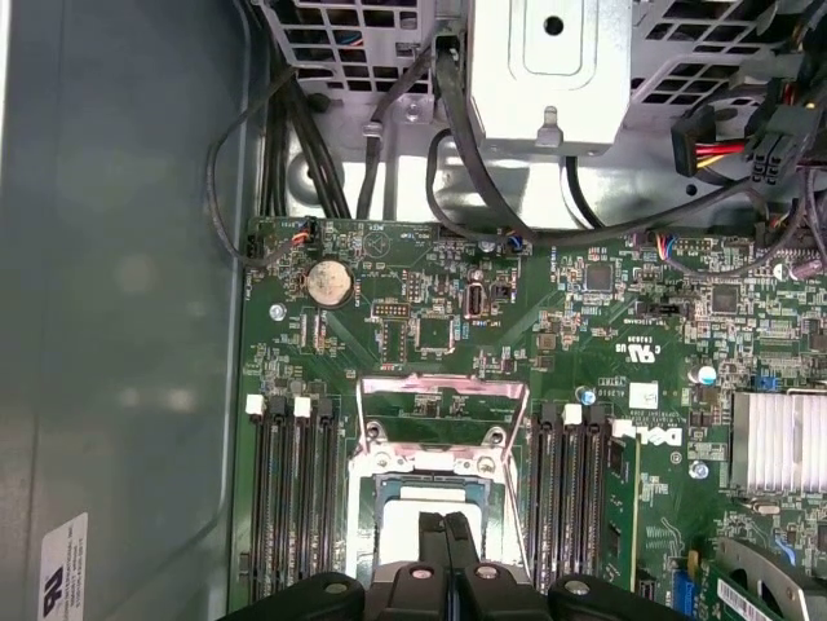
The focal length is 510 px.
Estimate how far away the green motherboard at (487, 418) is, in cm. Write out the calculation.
True span ≈ 22.5 cm
Opposite edges: (239, 413), (731, 424)
Span in pixels = √((731 - 239)² + (424 - 413)²) = 492 px
Distance = focal length · true span / span in pixels = 510 · 22.5 / 492 = 23.3 cm
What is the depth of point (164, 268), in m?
0.169
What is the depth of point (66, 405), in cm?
12.3
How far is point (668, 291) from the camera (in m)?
0.233
